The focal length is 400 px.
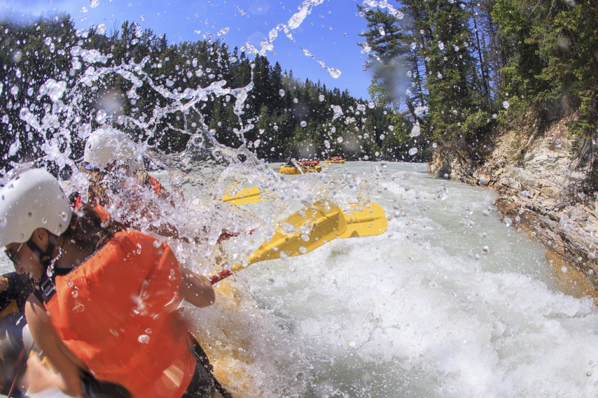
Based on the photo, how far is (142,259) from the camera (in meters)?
1.41

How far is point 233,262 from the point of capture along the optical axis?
3426mm

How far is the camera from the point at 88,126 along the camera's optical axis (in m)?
3.18

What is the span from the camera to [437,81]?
2186 cm

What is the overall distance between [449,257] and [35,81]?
3215 centimetres

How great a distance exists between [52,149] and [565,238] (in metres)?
7.30

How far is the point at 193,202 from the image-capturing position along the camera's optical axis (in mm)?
3971

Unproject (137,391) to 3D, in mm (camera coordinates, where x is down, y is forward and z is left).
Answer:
(745, 1533, 623)

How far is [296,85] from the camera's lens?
6306 centimetres

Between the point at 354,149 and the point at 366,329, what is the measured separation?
4506 centimetres

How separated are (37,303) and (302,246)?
2441 mm

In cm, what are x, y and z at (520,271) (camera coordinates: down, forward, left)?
(106, 579, -322)

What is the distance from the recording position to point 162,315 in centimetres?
156

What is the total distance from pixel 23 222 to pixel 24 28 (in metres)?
34.4

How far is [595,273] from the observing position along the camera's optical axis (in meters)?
5.17

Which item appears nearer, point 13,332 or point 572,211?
point 13,332

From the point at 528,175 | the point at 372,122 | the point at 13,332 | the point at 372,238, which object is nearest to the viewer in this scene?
the point at 13,332

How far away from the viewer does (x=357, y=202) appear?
4.38 m

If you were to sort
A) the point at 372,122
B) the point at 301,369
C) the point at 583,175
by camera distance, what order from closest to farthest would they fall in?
the point at 301,369 < the point at 583,175 < the point at 372,122

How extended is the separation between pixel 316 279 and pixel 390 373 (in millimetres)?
2172

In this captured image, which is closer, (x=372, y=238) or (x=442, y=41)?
(x=372, y=238)

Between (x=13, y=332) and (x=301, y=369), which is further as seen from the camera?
(x=301, y=369)

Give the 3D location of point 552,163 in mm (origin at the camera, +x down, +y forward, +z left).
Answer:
(-972, 10922, -6978)
